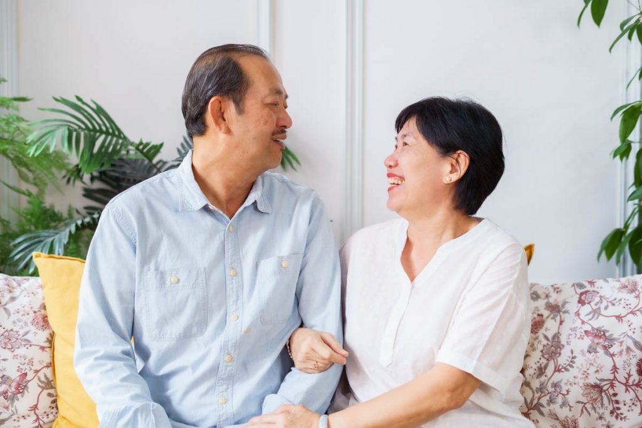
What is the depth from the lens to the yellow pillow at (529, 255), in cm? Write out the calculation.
Edge pixels: (525, 245), (530, 263)
Real size across the line of sight ~ 5.6 cm
Size in pixels = sqrt((530 - 525)**2 + (263 - 245)**2) = 19 px
Focal length ~ 590 px
Depth = focal length * real size / size in pixels = 590 * 5.6 / 19 = 173.9 cm
